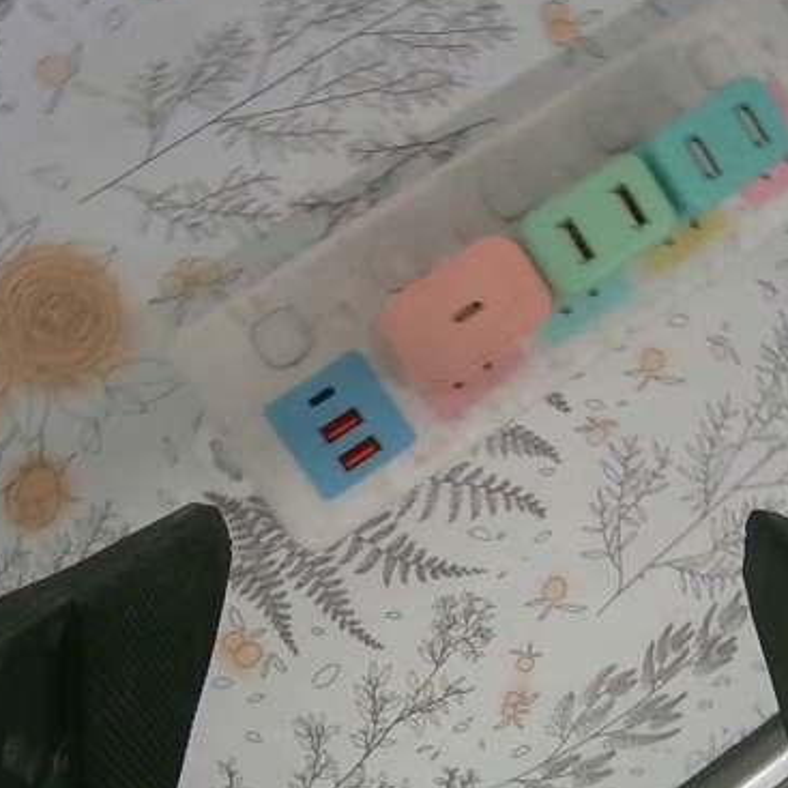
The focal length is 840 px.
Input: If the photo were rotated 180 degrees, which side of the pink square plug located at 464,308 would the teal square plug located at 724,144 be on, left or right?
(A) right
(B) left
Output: B
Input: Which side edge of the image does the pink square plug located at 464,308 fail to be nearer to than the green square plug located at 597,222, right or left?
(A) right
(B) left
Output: A
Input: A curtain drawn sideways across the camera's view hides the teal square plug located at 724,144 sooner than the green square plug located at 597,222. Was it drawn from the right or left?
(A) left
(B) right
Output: B
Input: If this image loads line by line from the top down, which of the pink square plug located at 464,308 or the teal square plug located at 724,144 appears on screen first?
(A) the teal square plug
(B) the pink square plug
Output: A
